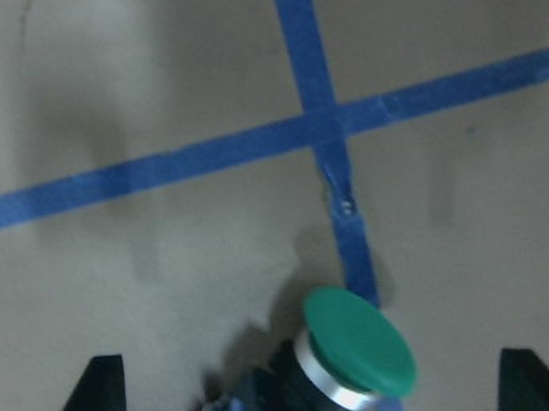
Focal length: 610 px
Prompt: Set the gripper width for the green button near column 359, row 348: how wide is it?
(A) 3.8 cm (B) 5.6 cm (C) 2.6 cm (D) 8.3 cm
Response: (A) 3.8 cm

